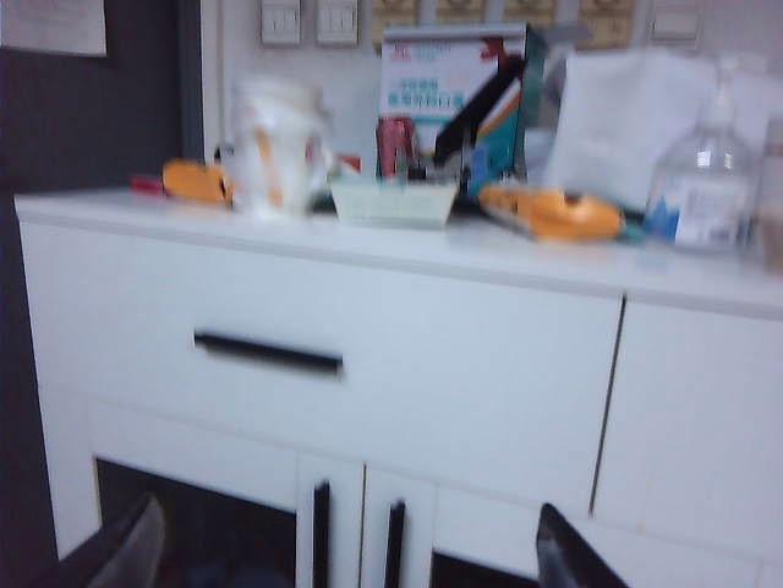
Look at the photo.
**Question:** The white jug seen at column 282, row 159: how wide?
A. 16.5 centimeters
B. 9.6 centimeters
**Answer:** B

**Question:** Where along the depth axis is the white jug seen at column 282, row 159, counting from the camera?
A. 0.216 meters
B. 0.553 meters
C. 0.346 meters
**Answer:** B

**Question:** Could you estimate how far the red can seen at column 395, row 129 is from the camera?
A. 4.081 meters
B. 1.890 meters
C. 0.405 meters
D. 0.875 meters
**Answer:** D

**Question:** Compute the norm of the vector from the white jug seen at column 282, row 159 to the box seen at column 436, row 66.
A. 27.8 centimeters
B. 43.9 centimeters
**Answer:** B

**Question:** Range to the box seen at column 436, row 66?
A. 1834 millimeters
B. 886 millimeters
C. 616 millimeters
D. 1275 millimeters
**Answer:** B

